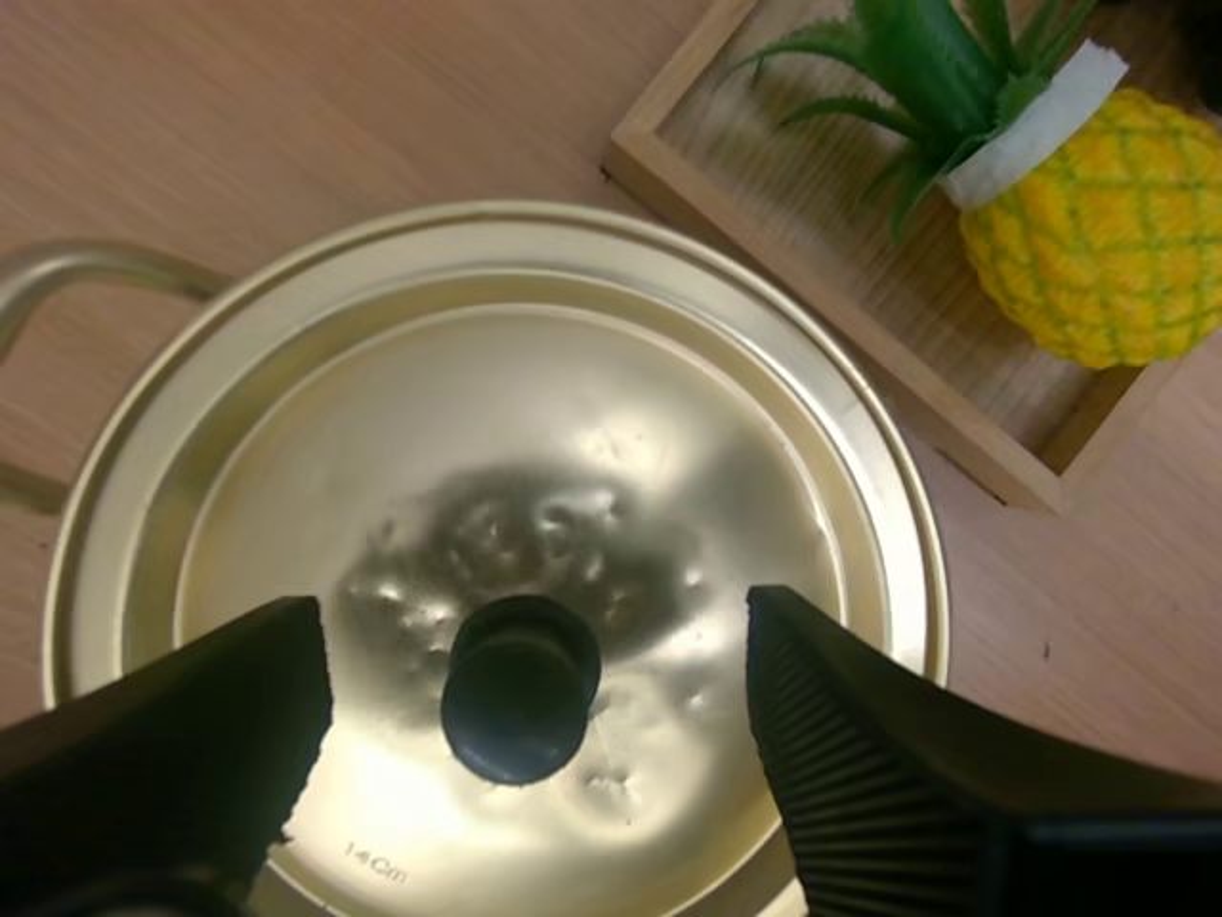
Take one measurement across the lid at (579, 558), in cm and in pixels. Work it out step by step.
Actual size ~ 16.3 cm
Edge pixels: (56, 558), (942, 558)
Size in pixels = 942 - 56 = 886 px
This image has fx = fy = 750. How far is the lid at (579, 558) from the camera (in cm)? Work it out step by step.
Distance = focal length * actual size / size in pixels = 750 * 16.3 / 886 = 13.8 cm
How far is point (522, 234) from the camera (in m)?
0.13
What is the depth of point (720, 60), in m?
0.20
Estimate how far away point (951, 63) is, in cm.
15.9
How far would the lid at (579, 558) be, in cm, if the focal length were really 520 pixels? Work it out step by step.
Distance = focal length * actual size / size in pixels = 520 * 16.3 / 886 = 9.6 cm
